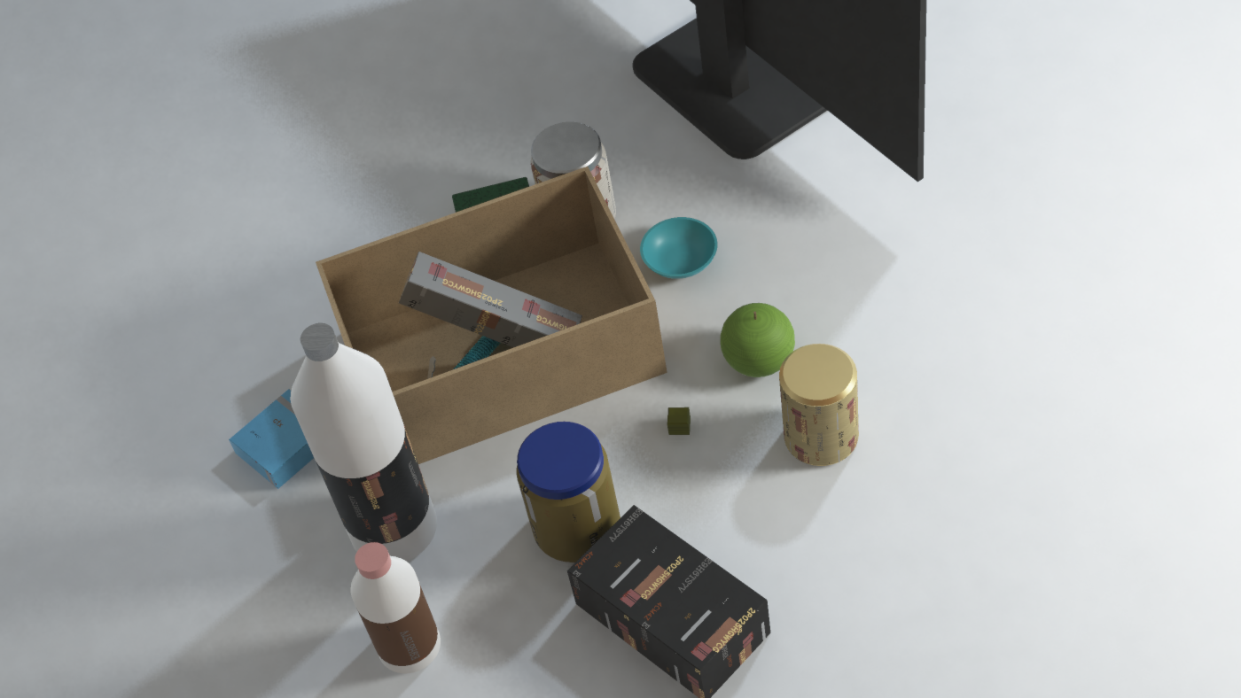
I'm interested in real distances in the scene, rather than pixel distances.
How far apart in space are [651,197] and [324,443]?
57.2 cm

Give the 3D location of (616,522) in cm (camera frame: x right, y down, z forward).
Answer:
(-0.4, 16.3, 175.4)

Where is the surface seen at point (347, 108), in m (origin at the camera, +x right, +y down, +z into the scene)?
(-0.325, -0.287, 2.225)

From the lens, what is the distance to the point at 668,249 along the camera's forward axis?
2.028 meters

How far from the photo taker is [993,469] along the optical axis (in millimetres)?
1816

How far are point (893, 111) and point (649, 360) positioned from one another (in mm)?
357

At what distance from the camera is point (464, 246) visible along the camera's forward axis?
1.975 m

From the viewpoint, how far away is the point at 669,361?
6.367 feet

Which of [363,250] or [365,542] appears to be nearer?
[365,542]

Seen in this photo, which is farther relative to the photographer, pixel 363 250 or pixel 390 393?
pixel 363 250

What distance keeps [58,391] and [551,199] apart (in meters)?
0.572

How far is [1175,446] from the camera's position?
5.929 feet

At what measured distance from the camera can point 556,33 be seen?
226.2cm

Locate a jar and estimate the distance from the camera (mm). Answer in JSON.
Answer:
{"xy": [566, 489], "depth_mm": 1708}

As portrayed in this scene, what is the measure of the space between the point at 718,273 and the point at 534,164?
228mm

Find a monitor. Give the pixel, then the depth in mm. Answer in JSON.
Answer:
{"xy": [797, 73], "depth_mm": 2038}

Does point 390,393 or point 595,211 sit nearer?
point 390,393

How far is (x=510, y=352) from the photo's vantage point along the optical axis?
1819 mm

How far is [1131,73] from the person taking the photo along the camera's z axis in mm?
2112
